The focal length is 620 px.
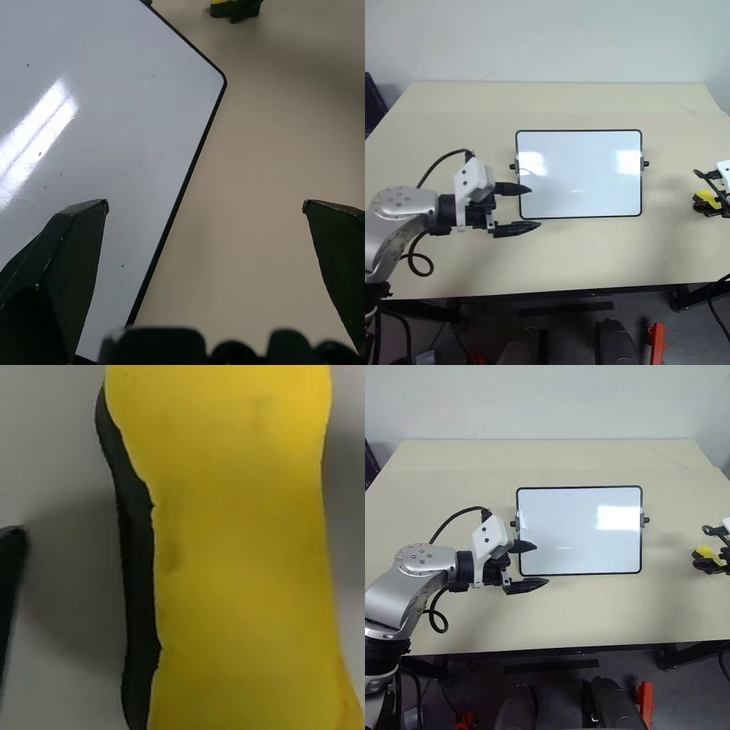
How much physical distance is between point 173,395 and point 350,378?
3.9 centimetres

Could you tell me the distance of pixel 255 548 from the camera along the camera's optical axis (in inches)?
3.61

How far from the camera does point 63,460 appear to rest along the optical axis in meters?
0.104

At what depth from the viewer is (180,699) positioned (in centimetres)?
9.1

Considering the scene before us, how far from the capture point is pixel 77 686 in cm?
10.3

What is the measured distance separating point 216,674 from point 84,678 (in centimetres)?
2.5

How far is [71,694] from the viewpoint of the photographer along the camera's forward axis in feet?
0.337

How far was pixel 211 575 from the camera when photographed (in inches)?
3.56

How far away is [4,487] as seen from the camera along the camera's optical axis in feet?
0.336

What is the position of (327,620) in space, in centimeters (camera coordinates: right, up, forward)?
(2.2, -1.1, 9.6)

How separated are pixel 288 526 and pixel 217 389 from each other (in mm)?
23

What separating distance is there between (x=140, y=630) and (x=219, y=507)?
0.070ft

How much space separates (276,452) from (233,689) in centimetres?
3.5

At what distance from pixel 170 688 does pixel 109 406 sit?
0.136 feet

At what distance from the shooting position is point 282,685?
0.093 metres

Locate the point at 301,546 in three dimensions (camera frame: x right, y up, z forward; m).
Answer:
(0.018, 0.000, 0.094)

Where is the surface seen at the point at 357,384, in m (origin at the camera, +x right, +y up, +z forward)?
(0.032, 0.029, 0.111)

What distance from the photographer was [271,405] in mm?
91
